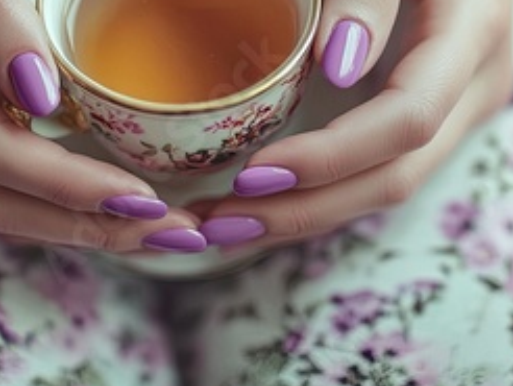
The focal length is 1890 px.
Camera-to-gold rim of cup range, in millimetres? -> ~546 millimetres
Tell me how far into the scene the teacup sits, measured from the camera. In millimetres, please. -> ~550 millimetres
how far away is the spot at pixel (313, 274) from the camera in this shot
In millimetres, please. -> ~635 millimetres
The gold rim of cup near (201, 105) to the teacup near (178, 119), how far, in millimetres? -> ~9 millimetres
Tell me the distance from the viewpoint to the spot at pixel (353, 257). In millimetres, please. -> ~635 millimetres
